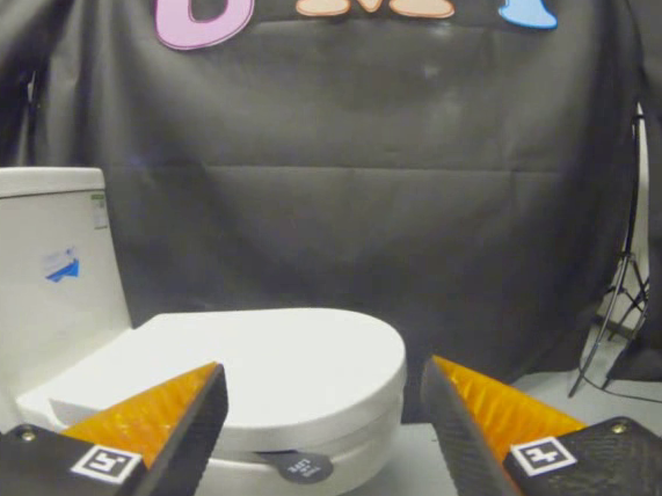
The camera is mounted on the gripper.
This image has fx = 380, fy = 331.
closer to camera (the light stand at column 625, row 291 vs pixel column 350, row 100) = Pixel column 350, row 100
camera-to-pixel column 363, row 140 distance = 0.741 m
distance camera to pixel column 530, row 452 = 0.070 m
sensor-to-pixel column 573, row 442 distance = 0.069 m
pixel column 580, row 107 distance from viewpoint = 0.697 m
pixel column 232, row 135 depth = 0.751 m
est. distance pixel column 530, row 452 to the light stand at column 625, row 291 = 1.274 m
